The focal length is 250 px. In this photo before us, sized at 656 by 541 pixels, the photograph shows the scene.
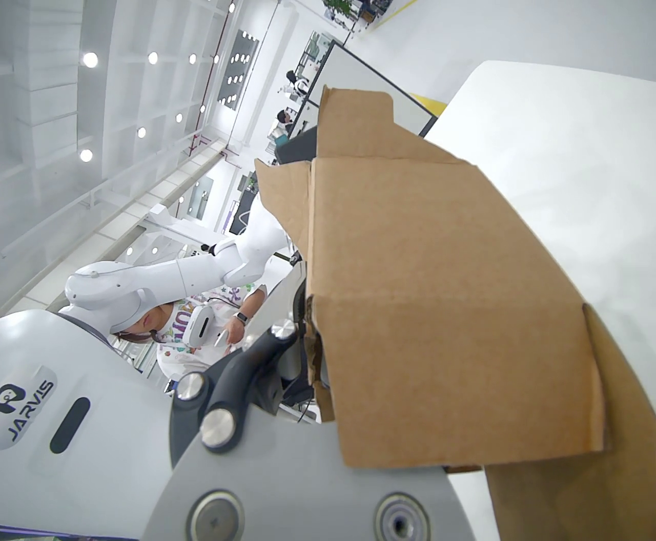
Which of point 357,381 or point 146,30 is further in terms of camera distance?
point 146,30

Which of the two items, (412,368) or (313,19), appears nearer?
(412,368)

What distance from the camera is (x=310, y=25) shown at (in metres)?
5.27

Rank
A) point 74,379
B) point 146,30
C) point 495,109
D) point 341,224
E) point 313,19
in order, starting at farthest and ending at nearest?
point 313,19
point 146,30
point 495,109
point 74,379
point 341,224

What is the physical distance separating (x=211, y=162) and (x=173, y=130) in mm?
1165

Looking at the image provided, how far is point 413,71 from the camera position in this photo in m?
2.20

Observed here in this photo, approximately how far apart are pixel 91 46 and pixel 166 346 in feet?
18.42

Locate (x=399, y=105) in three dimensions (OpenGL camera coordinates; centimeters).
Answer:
(43.0, 83.5, -127.7)

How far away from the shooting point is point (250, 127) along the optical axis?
21.160 ft

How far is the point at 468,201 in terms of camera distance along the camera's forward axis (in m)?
0.09

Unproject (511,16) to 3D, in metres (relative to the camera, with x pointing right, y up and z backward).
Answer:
(1.153, 1.454, -1.263)

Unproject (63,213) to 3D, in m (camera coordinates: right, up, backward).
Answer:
(-4.757, 0.855, -4.235)

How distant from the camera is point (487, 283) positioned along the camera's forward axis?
67mm

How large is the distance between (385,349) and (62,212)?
636.1 centimetres

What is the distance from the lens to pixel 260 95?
6.09 meters

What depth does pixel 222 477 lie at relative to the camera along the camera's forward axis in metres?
0.05

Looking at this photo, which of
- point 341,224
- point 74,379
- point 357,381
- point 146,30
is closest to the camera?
point 357,381

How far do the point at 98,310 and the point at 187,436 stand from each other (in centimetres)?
53.5

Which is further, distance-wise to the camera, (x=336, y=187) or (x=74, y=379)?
(x=74, y=379)

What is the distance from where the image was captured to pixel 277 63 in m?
5.78

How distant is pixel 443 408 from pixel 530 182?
33.7 centimetres

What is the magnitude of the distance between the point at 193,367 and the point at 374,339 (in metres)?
1.04

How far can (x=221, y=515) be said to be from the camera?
4.5 cm
